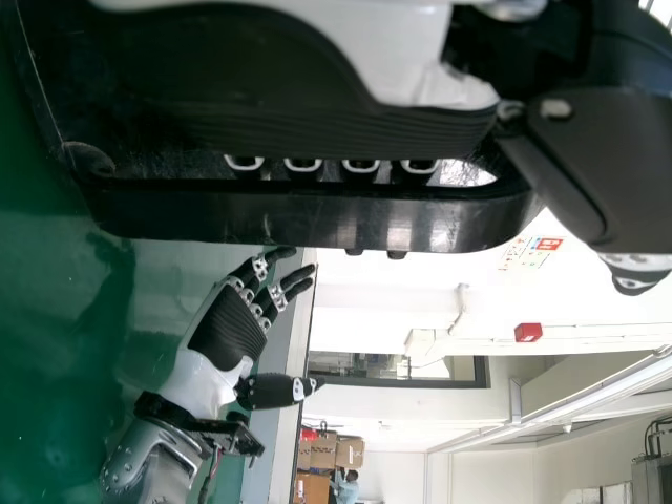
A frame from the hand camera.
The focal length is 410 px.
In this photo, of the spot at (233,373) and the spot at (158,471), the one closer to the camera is the spot at (158,471).
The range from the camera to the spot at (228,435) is 8.8 in.
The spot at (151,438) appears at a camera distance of 8.8 in.
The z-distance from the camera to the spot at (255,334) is 11.5 in.
